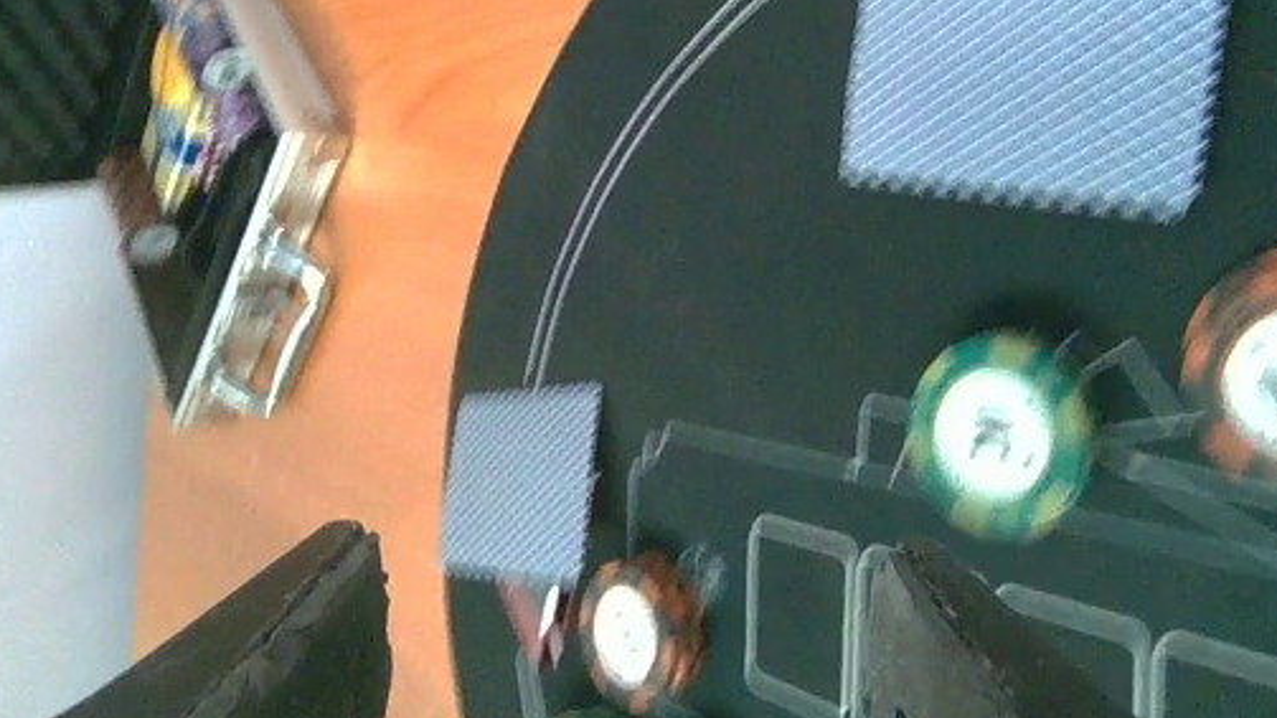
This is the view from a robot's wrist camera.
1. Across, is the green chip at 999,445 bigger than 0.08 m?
No
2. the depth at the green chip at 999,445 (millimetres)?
213 mm
